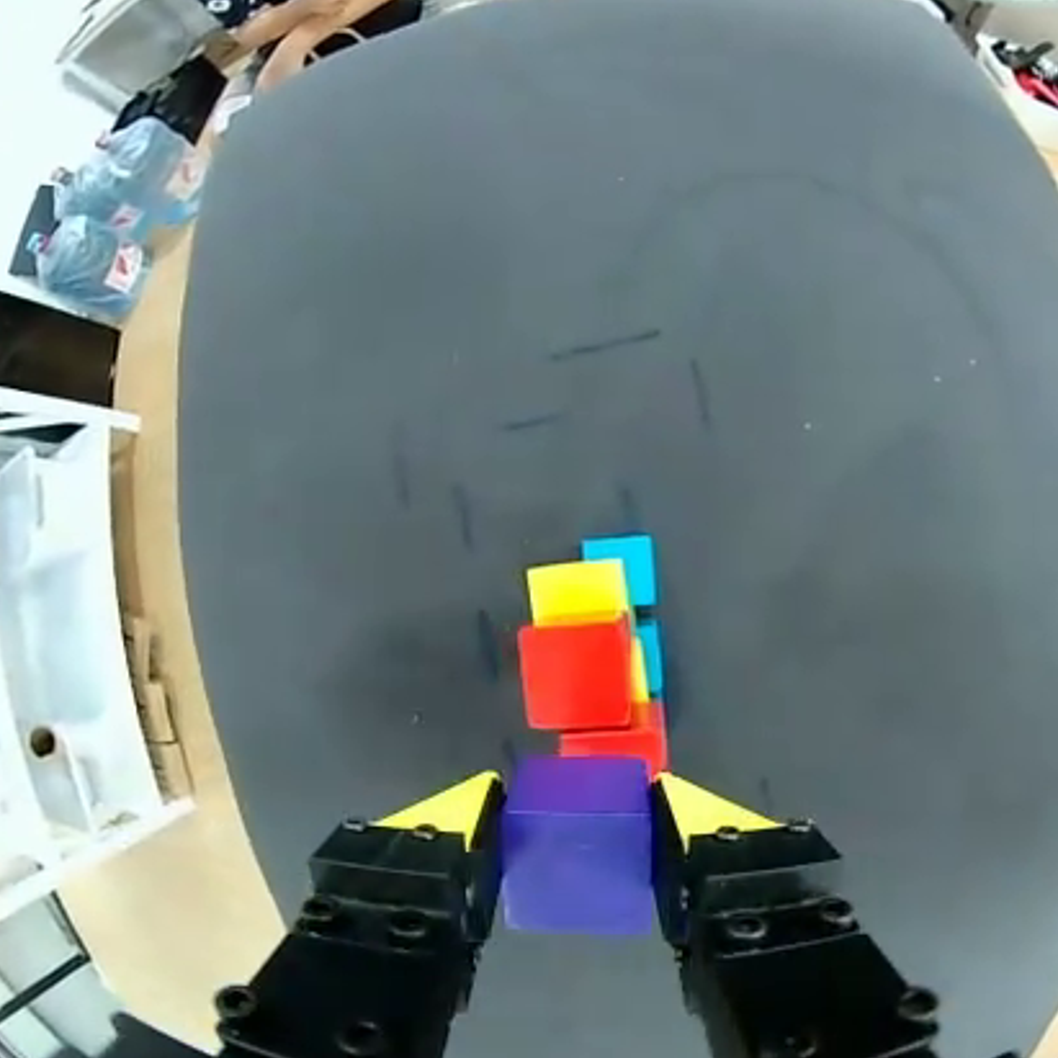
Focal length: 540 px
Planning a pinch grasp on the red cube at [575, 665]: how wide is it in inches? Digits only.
1.2
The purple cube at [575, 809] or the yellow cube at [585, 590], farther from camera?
yellow cube
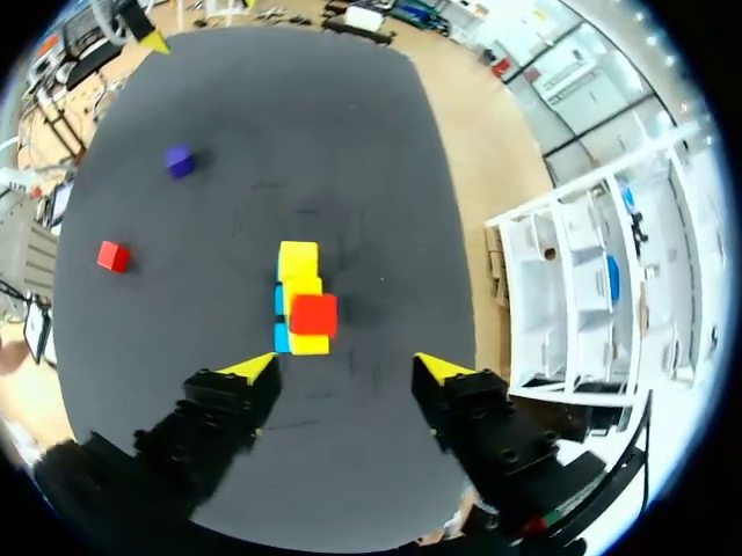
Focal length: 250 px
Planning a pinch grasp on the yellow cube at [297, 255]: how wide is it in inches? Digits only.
1.3
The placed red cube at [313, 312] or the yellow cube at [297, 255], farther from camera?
yellow cube
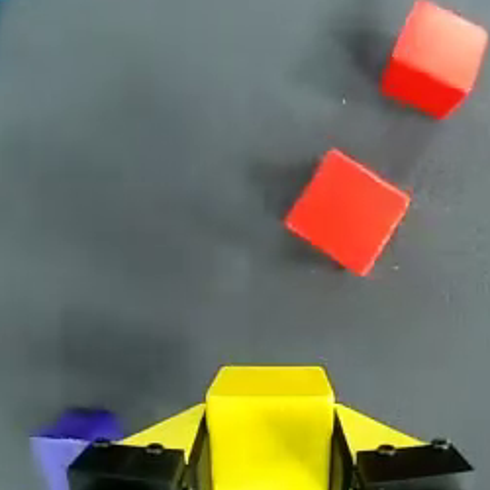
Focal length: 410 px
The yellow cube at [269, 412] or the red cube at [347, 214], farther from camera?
red cube
